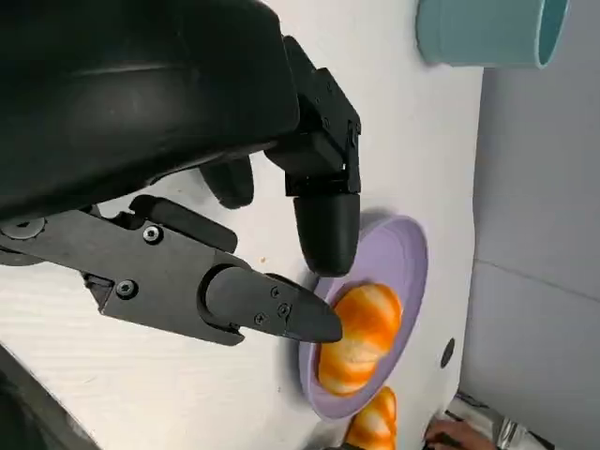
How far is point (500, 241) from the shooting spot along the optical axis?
55.0cm

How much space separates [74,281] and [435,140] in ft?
1.144

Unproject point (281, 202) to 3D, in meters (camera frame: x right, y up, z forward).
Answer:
(-0.015, 0.016, 0.244)

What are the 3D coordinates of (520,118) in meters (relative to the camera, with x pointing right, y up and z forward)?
(0.267, 0.134, 0.452)

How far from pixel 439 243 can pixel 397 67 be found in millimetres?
250

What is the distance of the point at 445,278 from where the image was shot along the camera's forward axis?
52.6 cm

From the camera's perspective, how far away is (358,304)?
0.302 meters

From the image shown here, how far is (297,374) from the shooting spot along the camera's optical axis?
31.4 centimetres

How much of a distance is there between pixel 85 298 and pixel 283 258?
0.409 feet

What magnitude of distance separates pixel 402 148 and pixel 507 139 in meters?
0.220

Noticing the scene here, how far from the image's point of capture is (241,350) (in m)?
0.256

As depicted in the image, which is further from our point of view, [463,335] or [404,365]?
[463,335]

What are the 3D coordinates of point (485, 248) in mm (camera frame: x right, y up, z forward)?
(281, -35, 574)

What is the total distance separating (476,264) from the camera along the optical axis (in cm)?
59.9

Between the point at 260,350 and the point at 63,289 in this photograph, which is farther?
the point at 260,350

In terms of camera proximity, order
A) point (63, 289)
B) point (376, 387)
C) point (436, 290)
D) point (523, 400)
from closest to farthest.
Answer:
point (63, 289), point (376, 387), point (436, 290), point (523, 400)

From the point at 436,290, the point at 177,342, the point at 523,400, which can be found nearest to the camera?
the point at 177,342

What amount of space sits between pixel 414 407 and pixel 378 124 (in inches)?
19.09

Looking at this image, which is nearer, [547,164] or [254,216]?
[254,216]

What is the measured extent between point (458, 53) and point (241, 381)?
0.969 ft

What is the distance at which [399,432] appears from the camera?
563 mm

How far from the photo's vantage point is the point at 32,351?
0.158 metres

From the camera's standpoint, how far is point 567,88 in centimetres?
40.7
